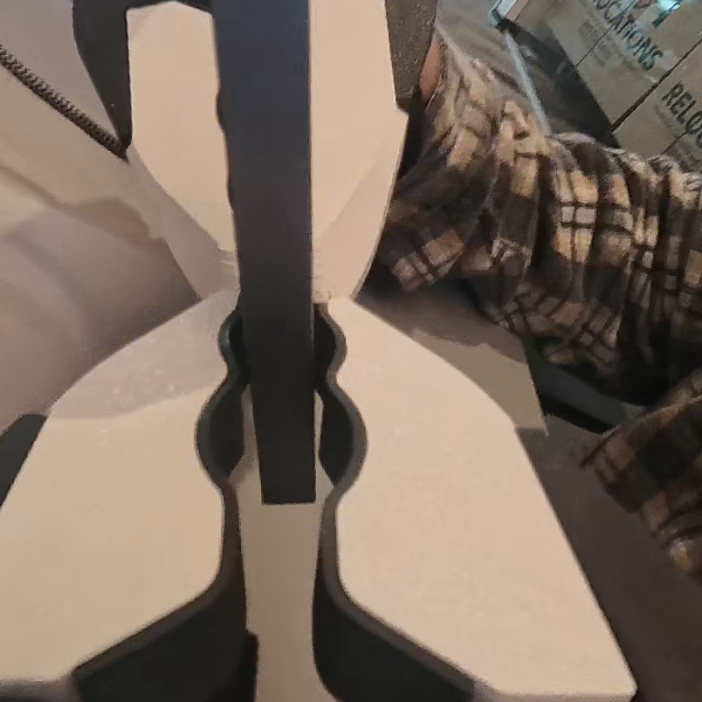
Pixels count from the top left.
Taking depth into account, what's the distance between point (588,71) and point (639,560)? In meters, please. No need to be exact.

Roughly 4.00 m

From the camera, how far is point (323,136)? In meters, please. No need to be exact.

Roughly 0.16 m

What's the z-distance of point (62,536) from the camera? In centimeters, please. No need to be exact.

Roughly 7 cm

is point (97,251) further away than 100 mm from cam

Yes

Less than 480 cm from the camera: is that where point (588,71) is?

Yes

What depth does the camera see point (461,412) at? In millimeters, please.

Roughly 99 mm

